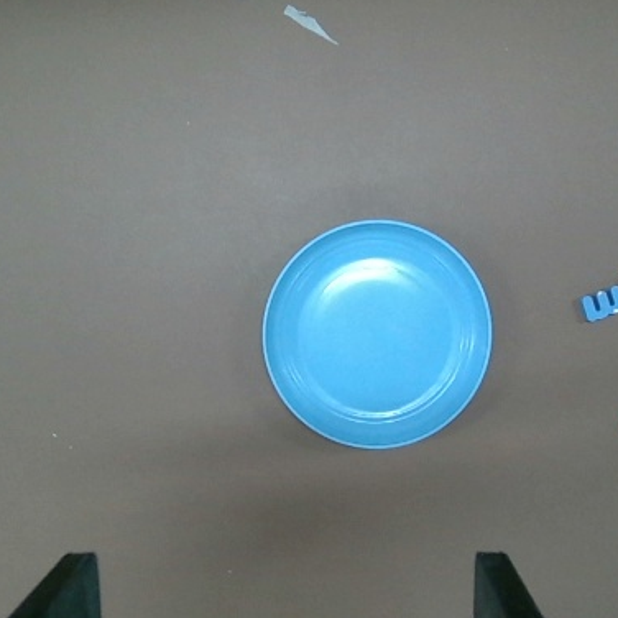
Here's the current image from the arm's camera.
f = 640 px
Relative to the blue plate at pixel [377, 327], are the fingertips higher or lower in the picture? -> Lower.
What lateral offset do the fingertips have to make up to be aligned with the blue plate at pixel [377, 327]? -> Right by 5.2 centimeters.
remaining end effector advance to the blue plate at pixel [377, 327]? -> 40.4 centimeters.
